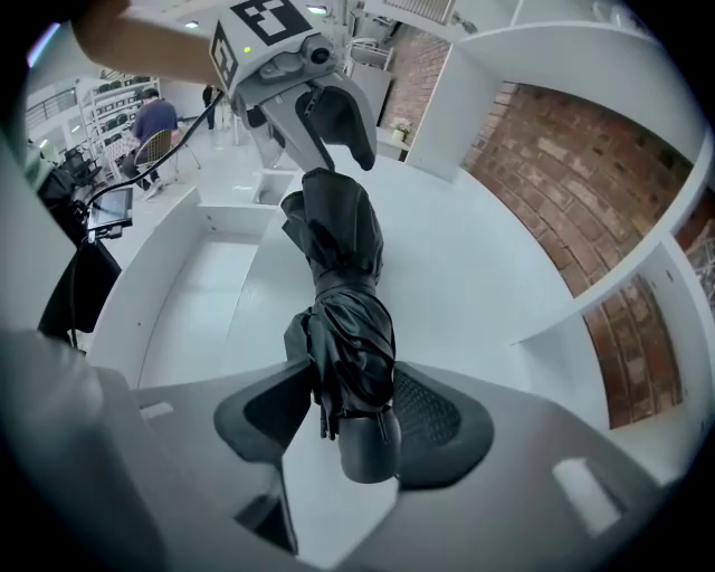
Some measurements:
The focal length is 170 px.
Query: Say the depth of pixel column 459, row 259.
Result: In this image, the depth of pixel column 459, row 259 is roughly 28.7 cm.
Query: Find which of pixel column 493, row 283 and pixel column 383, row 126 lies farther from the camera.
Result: Between pixel column 493, row 283 and pixel column 383, row 126, the greater distance from the camera belongs to pixel column 383, row 126.
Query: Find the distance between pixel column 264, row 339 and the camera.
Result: The distance between the lens and pixel column 264, row 339 is 14.0 cm.
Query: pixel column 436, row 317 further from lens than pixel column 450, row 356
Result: Yes.
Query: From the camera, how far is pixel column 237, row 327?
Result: Pixel column 237, row 327 is at a depth of 13.6 cm.
